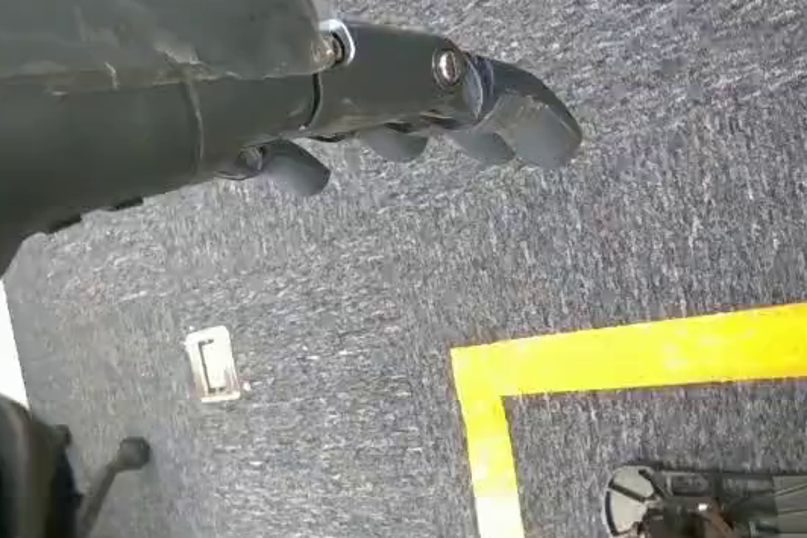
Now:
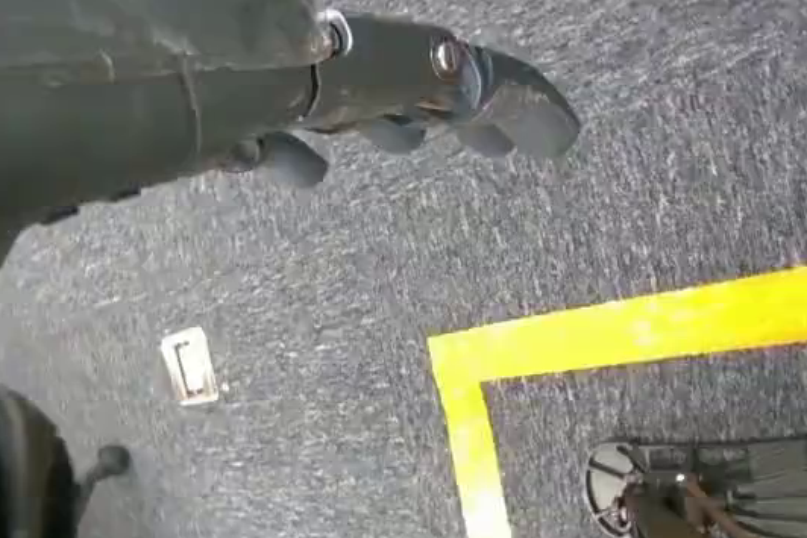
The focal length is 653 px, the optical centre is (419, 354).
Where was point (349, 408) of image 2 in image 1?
[369, 414]
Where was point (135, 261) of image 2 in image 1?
[163, 257]
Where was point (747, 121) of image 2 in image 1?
[787, 147]
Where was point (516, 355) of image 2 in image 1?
[539, 371]
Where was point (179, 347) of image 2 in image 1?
[203, 344]
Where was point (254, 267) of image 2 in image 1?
[279, 269]
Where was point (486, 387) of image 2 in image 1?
[507, 401]
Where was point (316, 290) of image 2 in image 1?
[340, 295]
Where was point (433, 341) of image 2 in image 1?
[455, 353]
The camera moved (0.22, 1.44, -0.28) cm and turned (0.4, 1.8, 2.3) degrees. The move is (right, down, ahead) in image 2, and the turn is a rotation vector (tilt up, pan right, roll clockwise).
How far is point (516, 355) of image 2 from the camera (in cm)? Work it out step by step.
Match in image 1: (539, 371)
Lens distortion: small
Corrected for the turn = (539, 371) rotated by (-0.4, -1.8, -2.3) degrees = (519, 371)
Shift in y = 371 - 355 = 16 px
Pixels from centre = 371 - 354 = 17 px
Depth = (focal length × move down - pixels from centre × move ahead) / shift = (653 × 1.44 - 17 × (-0.28)) / 16 = (940.32 - (-4.76)) / 16 = 945.08 / 16 = 59.1 cm
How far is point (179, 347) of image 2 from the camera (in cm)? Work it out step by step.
Match in image 1: (203, 344)
Lens distortion: small
Corrected for the turn = (203, 344) rotated by (-0.4, -1.8, -2.3) degrees = (180, 358)
Shift in y = 358 - 347 = 11 px
Pixels from centre = 358 - 354 = 4 px
Depth = (focal length × move down - pixels from centre × move ahead) / shift = (653 × 1.44 - 4 × (-0.28)) / 11 = (940.32 - (-1.12)) / 11 = 941.44 / 11 = 85.6 cm
